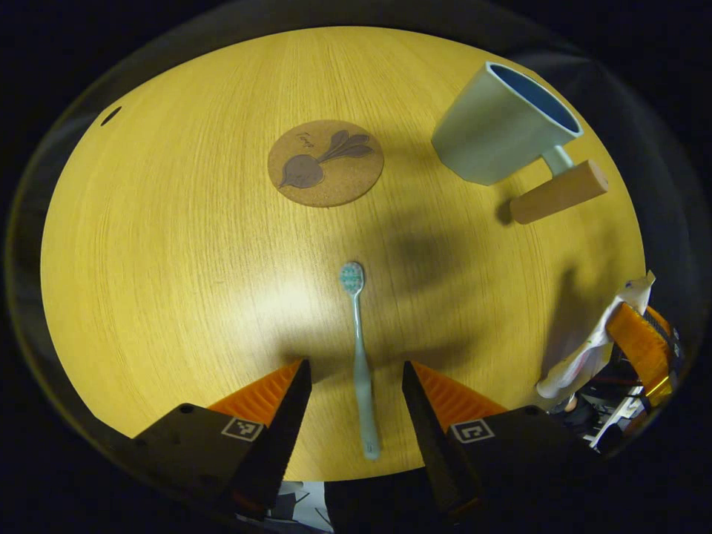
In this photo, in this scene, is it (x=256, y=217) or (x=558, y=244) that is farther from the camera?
(x=558, y=244)

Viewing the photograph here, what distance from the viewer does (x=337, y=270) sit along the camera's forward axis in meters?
0.16

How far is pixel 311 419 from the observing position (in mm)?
146

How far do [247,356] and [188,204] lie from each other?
0.14 meters

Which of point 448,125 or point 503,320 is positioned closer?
point 448,125

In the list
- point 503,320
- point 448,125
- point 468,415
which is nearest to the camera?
point 468,415

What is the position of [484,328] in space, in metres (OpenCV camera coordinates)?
(0.102, 0.055, 0.162)

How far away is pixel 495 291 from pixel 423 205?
0.10 m

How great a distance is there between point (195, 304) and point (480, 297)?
21.7cm

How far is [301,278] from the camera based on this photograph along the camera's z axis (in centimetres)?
15.3

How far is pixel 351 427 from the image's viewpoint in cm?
14.7

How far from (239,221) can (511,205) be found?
19.9 cm

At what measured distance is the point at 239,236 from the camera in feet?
0.50

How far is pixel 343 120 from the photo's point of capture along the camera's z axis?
165 millimetres

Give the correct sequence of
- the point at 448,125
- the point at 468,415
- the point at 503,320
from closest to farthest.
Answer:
1. the point at 468,415
2. the point at 448,125
3. the point at 503,320

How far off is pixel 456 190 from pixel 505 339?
146 millimetres

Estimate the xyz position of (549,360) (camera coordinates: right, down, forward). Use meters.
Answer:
(0.199, 0.108, 0.165)

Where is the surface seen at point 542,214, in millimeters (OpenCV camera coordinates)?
(121, -40, 116)

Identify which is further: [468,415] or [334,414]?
[334,414]

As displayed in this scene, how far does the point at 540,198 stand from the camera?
108mm

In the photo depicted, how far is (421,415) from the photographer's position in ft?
0.29

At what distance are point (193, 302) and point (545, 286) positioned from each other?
0.996 feet

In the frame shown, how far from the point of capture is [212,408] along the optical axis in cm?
7.4
